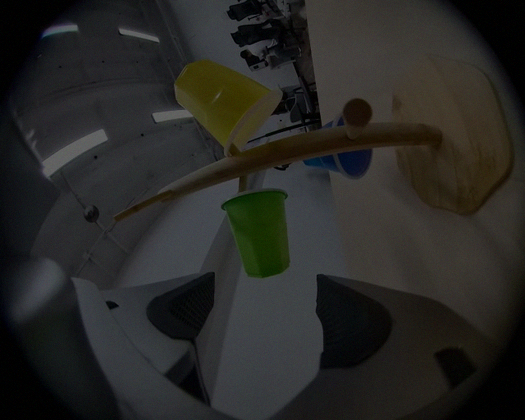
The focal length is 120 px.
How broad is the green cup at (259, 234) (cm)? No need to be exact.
5 centimeters
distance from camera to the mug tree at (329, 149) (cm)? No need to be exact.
8 centimeters
